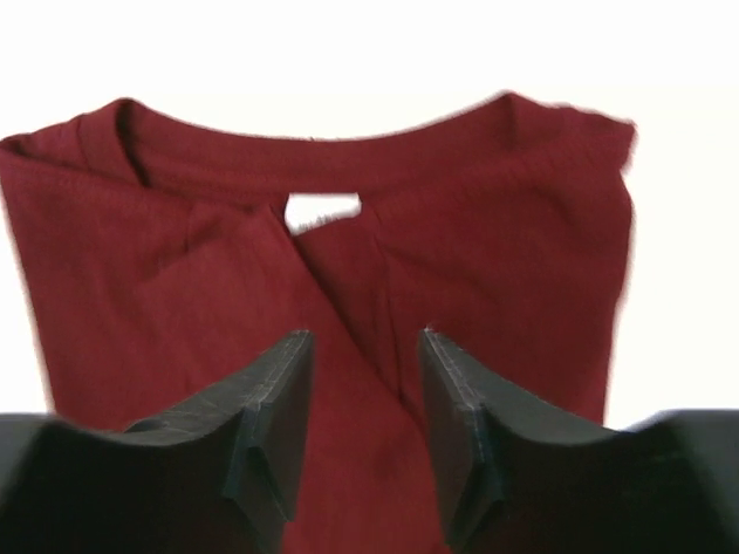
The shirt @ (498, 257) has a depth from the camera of one hundred eighty-six millimetres.
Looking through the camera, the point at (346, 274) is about one hundred ninety-two millimetres away.
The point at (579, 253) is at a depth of one hundred eighty-three millimetres.
